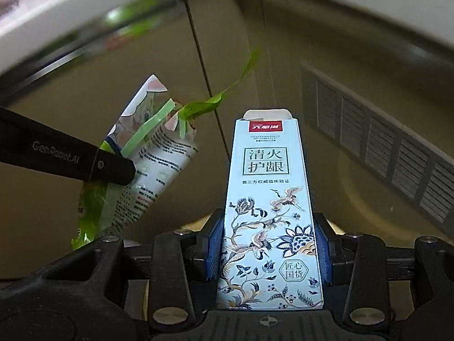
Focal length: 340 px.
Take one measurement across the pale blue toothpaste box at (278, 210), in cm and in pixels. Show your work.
Physical size ~ 3.2 cm
Opposite edges: (226, 210), (311, 210)
Size in pixels = 311 - 226 = 85 px
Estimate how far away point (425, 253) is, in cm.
7.9
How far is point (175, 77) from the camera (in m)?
0.394
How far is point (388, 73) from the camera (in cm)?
25.2
